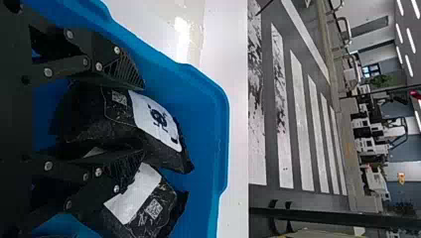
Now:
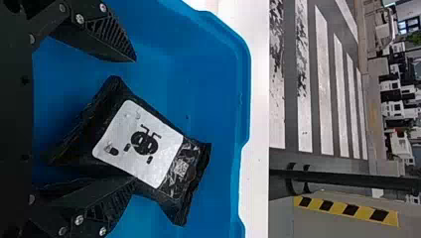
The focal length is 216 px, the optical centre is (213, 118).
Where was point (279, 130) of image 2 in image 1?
[260, 166]
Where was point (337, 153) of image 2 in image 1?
[317, 189]
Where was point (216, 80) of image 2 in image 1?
[196, 127]
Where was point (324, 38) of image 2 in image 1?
[299, 78]
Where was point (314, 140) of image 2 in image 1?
[294, 176]
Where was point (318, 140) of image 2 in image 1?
[298, 176]
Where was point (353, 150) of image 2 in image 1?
[333, 185]
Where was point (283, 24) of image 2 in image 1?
[262, 65]
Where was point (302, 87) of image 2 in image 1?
[281, 124]
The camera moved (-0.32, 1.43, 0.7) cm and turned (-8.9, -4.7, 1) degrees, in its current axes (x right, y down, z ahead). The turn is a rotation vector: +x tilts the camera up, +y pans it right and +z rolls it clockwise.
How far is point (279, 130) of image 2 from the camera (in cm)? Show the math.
In image 1: (260, 166)
Lens distortion: small
Without the rotation = (260, 166) rotated by (8.9, 4.7, -1) degrees = (278, 131)
Disparity in x = 278 − 279 = -1 px, too small to triangulate
Estimated depth ≈ 204.0 cm
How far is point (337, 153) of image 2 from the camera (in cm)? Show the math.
In image 1: (317, 189)
Lens distortion: small
Without the rotation = (317, 189) rotated by (8.9, 4.7, -1) degrees = (336, 154)
Disparity in x = 336 − 337 = -1 px, too small to triangulate
Estimated depth ≈ 331.7 cm
